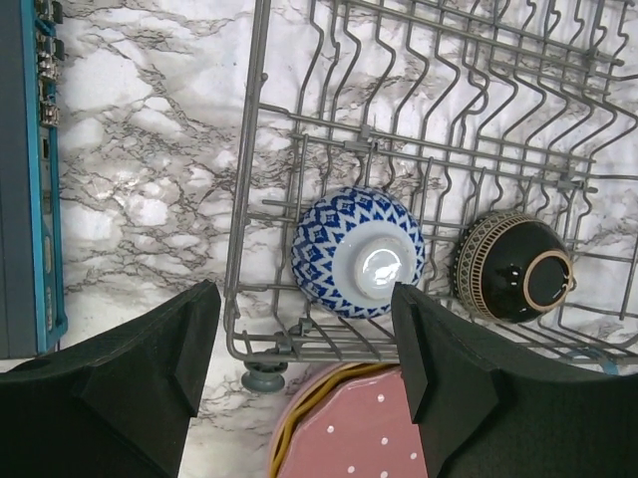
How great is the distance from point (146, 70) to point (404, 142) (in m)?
0.218

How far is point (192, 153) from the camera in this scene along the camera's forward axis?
30.3 centimetres

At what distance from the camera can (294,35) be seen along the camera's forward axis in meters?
0.312

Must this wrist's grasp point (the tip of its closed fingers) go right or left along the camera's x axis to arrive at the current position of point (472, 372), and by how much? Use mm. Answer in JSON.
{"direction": "right", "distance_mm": 36}

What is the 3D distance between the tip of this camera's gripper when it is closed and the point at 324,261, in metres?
0.146

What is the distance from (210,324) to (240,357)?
0.117 m

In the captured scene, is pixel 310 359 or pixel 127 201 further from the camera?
pixel 127 201

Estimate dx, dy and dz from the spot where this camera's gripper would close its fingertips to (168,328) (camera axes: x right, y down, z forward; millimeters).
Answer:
(-34, 3, -47)

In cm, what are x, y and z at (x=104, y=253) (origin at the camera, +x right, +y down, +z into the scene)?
(-16.6, 0.7, 29.4)

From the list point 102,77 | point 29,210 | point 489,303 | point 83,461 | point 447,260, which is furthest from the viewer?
point 447,260

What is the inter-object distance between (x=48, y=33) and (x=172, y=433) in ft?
0.919

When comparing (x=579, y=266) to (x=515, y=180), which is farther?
(x=579, y=266)

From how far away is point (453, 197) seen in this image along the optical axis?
0.375 m

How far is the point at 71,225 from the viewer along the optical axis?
28.6 cm

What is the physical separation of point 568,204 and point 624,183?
0.310ft

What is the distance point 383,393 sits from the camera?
326 mm

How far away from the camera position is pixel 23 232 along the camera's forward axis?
241 millimetres

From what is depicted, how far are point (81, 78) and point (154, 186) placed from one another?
0.089 metres

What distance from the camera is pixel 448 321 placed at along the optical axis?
0.334 ft

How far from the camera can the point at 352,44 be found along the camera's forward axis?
0.327 metres

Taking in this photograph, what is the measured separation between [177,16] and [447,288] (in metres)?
0.330

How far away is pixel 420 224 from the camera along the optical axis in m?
0.358

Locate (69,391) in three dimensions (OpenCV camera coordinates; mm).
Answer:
(-41, 24, 62)

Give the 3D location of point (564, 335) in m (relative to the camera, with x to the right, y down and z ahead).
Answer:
(0.274, 0.103, 0.438)

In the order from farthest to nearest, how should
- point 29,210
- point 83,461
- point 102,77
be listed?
point 102,77 → point 29,210 → point 83,461

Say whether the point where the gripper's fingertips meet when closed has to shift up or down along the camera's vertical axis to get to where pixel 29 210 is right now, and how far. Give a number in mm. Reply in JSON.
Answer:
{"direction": "up", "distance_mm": 40}

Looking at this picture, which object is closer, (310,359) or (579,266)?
(310,359)
